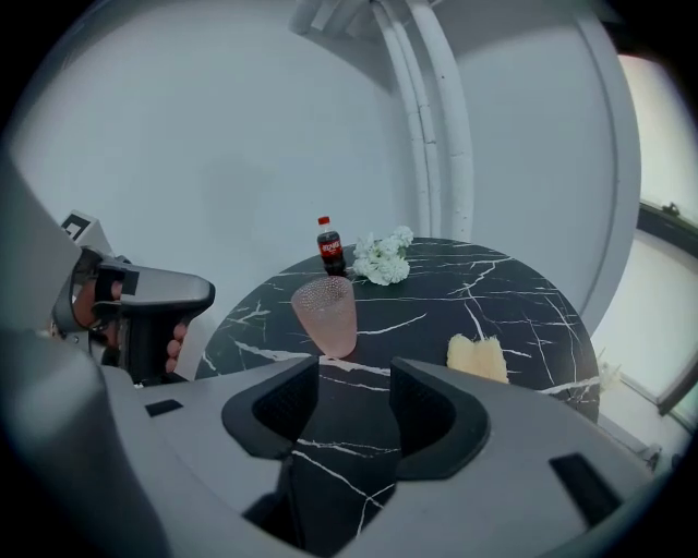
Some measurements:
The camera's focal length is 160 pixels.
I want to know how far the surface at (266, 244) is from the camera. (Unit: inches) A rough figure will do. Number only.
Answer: 28
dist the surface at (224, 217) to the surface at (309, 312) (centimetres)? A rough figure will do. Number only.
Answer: 72
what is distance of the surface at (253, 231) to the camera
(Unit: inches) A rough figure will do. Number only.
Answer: 26
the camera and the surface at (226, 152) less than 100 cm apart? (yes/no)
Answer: yes
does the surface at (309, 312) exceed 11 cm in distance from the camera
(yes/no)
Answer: yes
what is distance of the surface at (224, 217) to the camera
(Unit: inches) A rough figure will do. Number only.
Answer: 23
